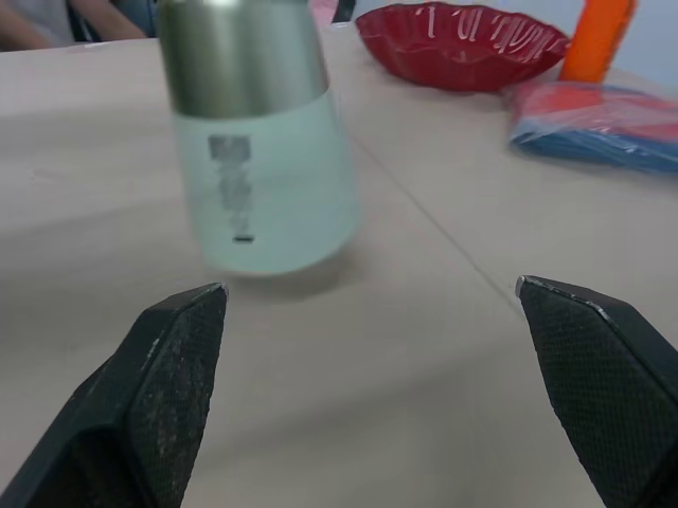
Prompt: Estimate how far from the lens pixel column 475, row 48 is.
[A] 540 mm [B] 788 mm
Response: [A] 540 mm

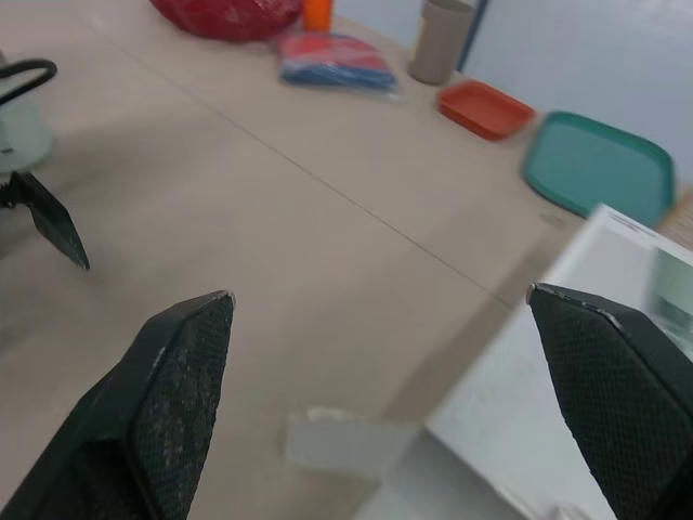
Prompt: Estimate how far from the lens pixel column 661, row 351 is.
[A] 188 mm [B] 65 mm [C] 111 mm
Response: [B] 65 mm

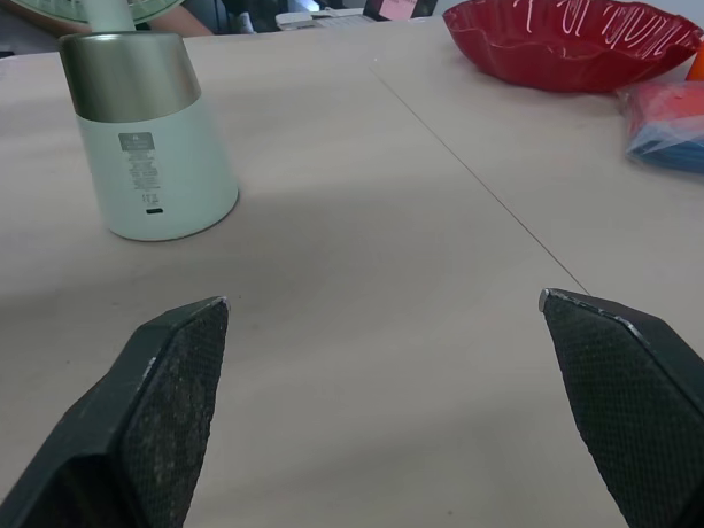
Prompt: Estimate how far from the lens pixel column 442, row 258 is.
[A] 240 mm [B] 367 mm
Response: [A] 240 mm

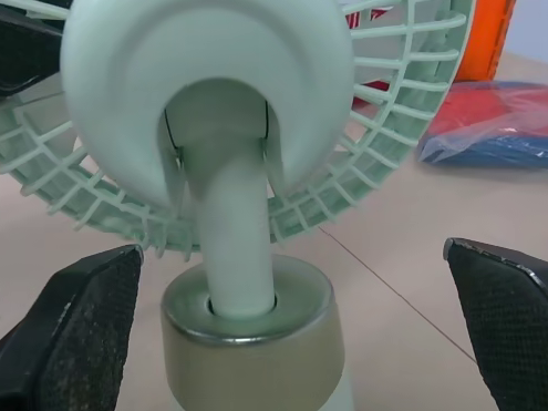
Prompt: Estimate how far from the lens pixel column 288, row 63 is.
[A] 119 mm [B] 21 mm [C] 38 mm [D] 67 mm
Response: [D] 67 mm

